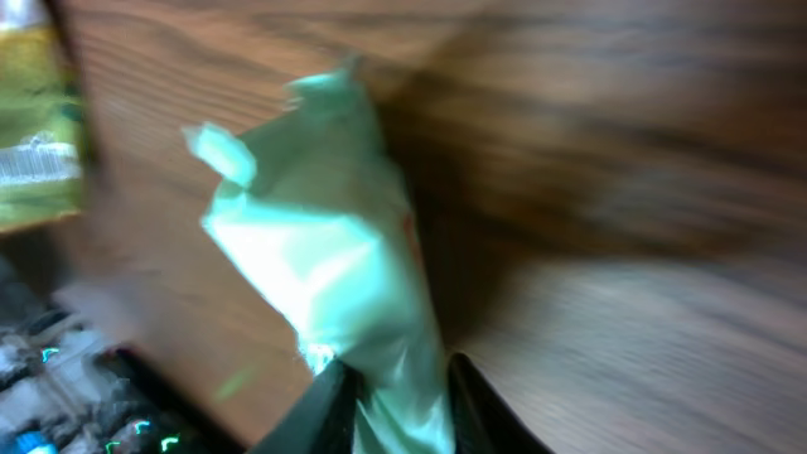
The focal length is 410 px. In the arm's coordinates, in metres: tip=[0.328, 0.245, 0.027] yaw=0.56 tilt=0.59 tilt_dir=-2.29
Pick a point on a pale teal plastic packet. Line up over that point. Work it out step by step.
Pale teal plastic packet: pixel (309, 222)
Spot straight below the gripper: (398, 375)
Offset right in the image ≈ -0.020 m
Offset up in the image ≈ 0.036 m
Image right, in the arm's axes = (cos(yaw), sin(yaw)) = (cos(0.56), sin(0.56)) = (0.847, 0.531)
Image up, in the arm's axes = (-sin(yaw), cos(yaw)) = (-0.531, 0.847)
Move = offset right · image right + offset up · image up = -0.020 · (0.847, 0.531) + 0.036 · (-0.531, 0.847) = (-0.036, 0.020) m
Target = tip + move = (0.328, 0.245) + (-0.036, 0.020) = (0.292, 0.265) m
Distance to move = √((-0.036)² + 0.020²) = 0.041 m
Lined up already (within 0.02 m)? 0.041 ≥ 0.02, so no
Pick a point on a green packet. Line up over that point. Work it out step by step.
Green packet: pixel (40, 121)
Spot straight below the gripper: (398, 375)
Offset right in the image ≈ -0.217 m
Offset up in the image ≈ 0.014 m
Image right, in the arm's axes = (cos(yaw), sin(yaw)) = (cos(0.56), sin(0.56)) = (0.847, 0.531)
Image up, in the arm's axes = (-sin(yaw), cos(yaw)) = (-0.531, 0.847)
Move = offset right · image right + offset up · image up = -0.217 · (0.847, 0.531) + 0.014 · (-0.531, 0.847) = (-0.191, -0.103) m
Target = tip + move = (0.328, 0.245) + (-0.191, -0.103) = (0.137, 0.142) m
Distance to move = √((-0.191)² + (-0.103)²) = 0.217 m
Lined up already (within 0.02 m)? 0.217 ≥ 0.02, so no
